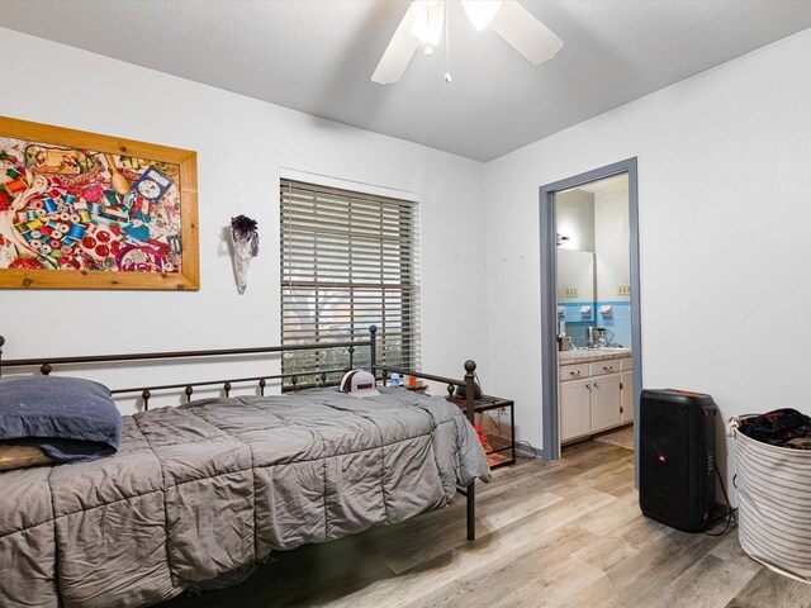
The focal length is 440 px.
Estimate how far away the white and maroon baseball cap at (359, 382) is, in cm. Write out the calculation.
Edges: (339, 391), (378, 391)
Actual size ≈ 21.9 cm
Size in pixels = 378 − 339 = 39 px
Distance = focal length × actual size ÷ size in pixels = 440 × 21.9 ÷ 39 = 247.1 cm
